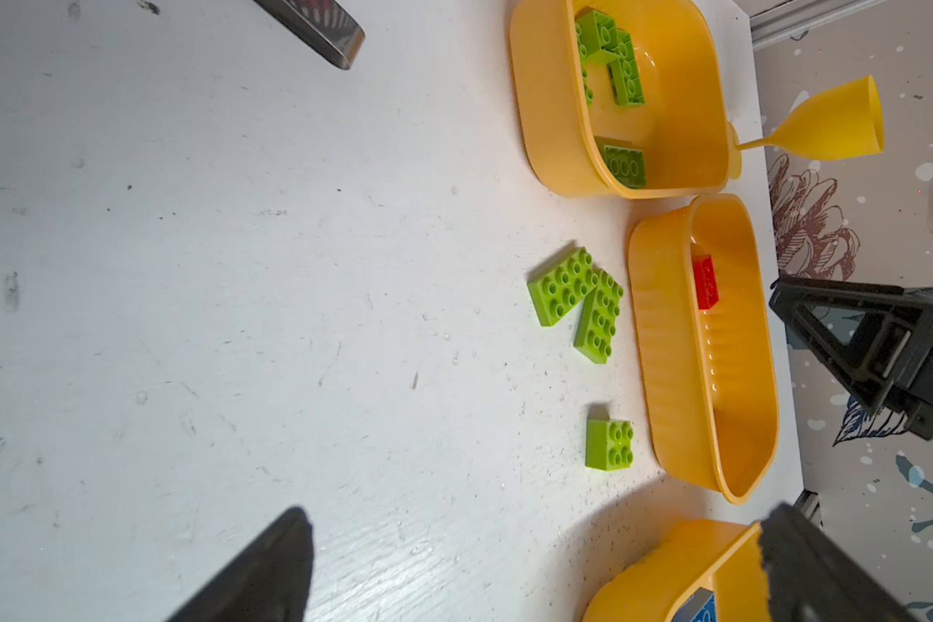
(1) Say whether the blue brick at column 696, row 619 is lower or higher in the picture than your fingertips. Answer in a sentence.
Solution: The blue brick at column 696, row 619 is lower in the picture.
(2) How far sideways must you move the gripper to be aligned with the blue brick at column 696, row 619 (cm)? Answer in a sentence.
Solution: Measured sideways from the fingers, the position of the blue brick at column 696, row 619 is 13.5 cm to the right.
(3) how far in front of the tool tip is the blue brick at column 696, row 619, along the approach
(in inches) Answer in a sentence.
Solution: Looking down the gripper's axis, the fingertips are behind the blue brick at column 696, row 619 by 6.7 in.
